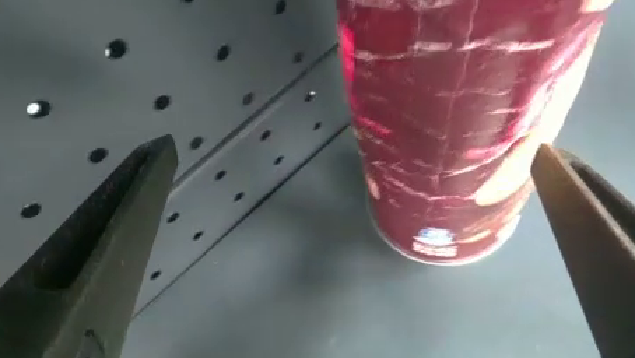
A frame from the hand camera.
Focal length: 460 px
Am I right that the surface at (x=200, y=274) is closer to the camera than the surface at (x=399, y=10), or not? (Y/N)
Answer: N
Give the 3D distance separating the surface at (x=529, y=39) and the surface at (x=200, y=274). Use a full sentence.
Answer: distance from the surface at (x=529, y=39) to the surface at (x=200, y=274) is roughly 0.179m
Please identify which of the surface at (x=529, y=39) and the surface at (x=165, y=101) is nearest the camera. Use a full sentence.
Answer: When the surface at (x=529, y=39) and the surface at (x=165, y=101) are compared by distance to the camera, the closer is the surface at (x=529, y=39).
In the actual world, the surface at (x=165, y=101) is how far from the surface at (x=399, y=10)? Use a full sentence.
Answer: Between the surface at (x=165, y=101) and the surface at (x=399, y=10), the distance is 0.099m.
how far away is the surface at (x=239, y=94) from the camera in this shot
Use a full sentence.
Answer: Looking through the camera, the surface at (x=239, y=94) is about 0.177m away.
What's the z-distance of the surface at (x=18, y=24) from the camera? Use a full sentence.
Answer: By my estimate, the surface at (x=18, y=24) is 0.113m from the camera.
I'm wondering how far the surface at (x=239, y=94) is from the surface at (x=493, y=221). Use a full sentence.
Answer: A string stretched from the surface at (x=493, y=221) to the surface at (x=239, y=94) would measure 0.103m.
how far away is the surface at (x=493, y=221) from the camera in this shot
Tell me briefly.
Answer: The surface at (x=493, y=221) sits 0.159m from the camera.
